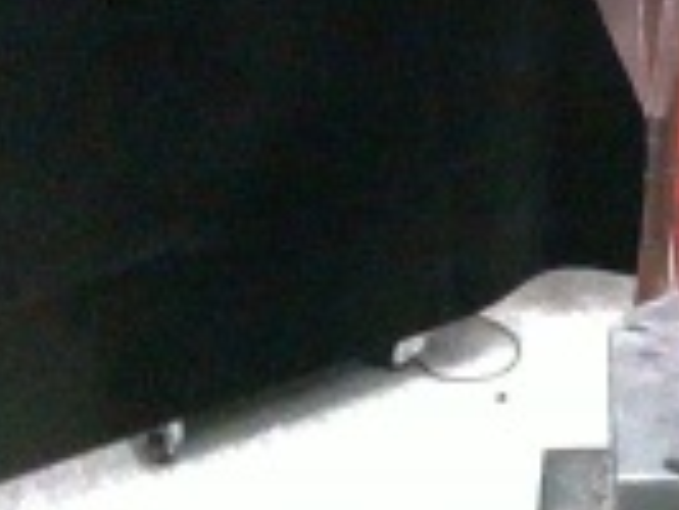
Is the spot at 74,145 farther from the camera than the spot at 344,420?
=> no
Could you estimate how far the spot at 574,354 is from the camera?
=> 175 cm
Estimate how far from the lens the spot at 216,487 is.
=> 157 cm
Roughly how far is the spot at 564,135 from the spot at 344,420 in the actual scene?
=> 53 cm
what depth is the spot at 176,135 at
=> 137 cm
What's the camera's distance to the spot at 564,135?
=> 163 cm
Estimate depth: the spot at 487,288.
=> 167 cm
